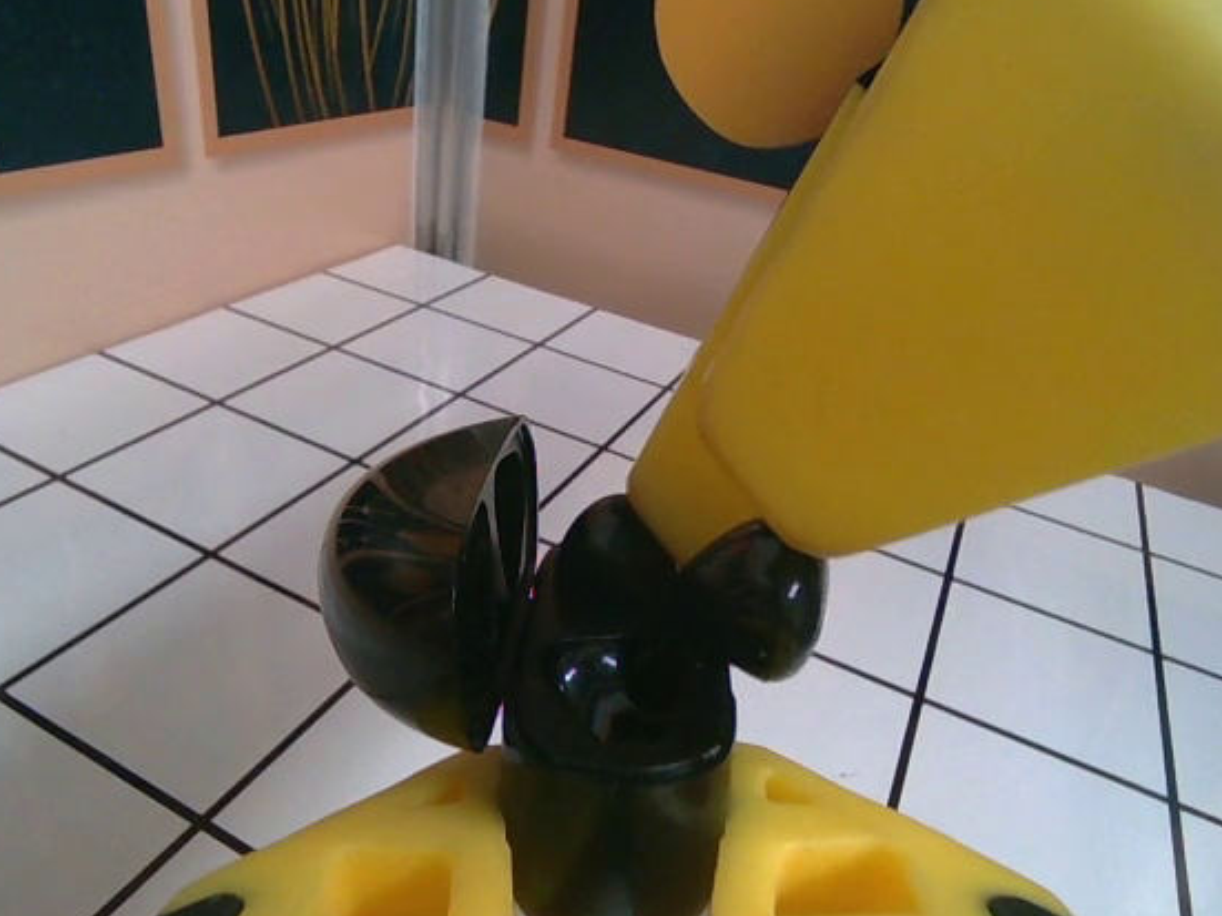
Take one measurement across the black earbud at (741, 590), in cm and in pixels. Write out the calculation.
Real size ≈ 1.2 cm
Edges: (689, 564), (819, 631)
Apparent size = sqrt((819 - 689)^2 + (631 - 564)^2) = 146 px
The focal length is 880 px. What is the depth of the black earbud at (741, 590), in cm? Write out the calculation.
Distance = focal length * real size / apparent size = 880 * 1.2 / 146 = 7.2 cm
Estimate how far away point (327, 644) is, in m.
0.355
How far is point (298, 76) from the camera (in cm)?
60.3
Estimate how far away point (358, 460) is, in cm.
47.1
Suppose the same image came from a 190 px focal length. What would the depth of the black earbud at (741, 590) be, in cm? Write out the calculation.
Distance = focal length * real size / apparent size = 190 * 1.2 / 146 = 1.6 cm
